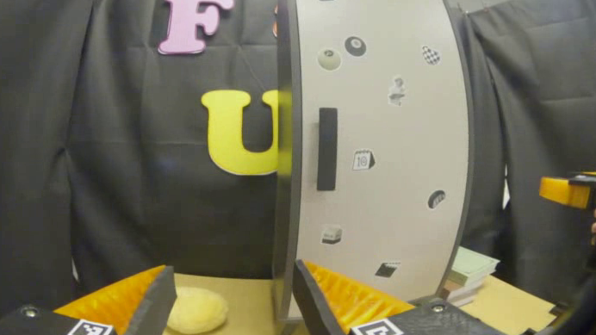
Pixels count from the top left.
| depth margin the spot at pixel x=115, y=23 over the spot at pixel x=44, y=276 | 18 centimetres |
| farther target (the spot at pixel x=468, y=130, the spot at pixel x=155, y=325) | the spot at pixel x=468, y=130 |
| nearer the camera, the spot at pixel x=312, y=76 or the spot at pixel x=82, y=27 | the spot at pixel x=312, y=76 |
